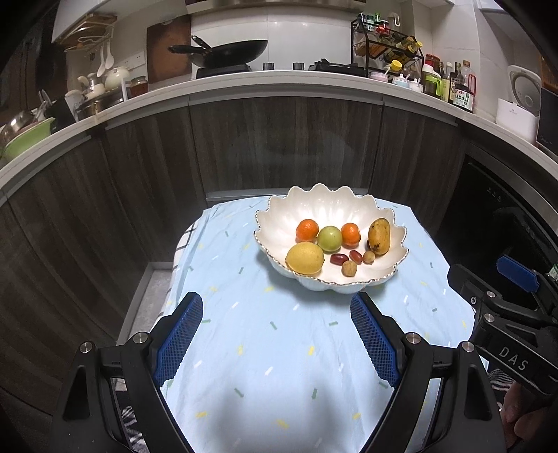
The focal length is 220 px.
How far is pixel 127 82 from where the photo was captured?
67.4cm

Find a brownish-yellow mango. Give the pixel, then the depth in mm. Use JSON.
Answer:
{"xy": [379, 235], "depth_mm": 361}

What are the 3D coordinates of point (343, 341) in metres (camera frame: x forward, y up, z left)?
(0.267, -0.149, -0.095)

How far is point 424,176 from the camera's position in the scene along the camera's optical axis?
2.165 ft

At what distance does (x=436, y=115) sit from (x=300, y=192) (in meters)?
0.60

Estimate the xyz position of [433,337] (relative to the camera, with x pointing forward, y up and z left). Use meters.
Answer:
(0.244, -0.159, -0.248)

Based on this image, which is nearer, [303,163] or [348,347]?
[348,347]

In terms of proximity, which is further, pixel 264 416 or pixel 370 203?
pixel 370 203

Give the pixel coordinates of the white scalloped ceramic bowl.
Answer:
[331, 223]

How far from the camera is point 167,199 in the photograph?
706mm

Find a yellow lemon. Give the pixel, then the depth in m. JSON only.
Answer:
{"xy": [304, 258], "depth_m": 0.329}

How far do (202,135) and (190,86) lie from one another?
163 mm

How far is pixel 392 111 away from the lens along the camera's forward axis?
1.696 ft

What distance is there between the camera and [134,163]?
0.60 metres

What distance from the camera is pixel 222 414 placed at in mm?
188

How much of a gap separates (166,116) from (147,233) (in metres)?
0.51

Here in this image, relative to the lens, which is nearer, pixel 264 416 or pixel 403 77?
pixel 264 416

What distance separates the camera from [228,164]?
640 millimetres

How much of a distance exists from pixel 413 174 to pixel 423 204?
0.17 metres

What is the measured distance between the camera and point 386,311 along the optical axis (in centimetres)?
29.8

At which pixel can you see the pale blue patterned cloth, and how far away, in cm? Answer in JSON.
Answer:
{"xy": [279, 348], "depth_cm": 26.4}
